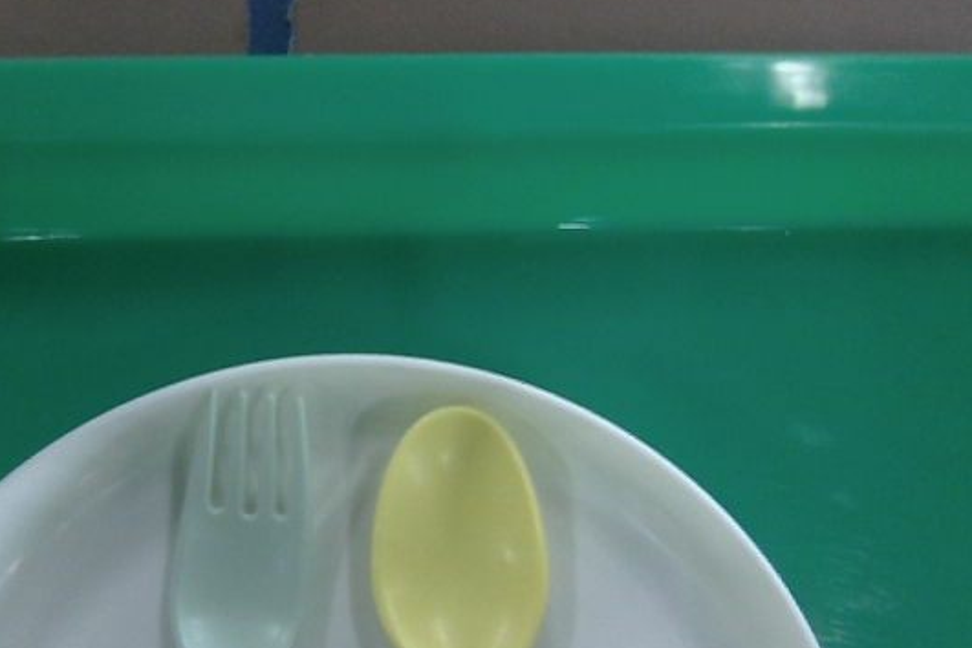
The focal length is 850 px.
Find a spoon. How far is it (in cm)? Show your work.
Pixel: (460, 553)
Edges: (381, 621), (540, 621)
Size in the image = 540 - 381 = 159 px
True size ≈ 3.0 cm
Depth = focal length × true size / size in the image = 850 × 3.0 / 159 = 16.0 cm
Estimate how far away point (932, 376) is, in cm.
17.9
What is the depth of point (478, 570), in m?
0.158
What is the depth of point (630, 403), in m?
0.175
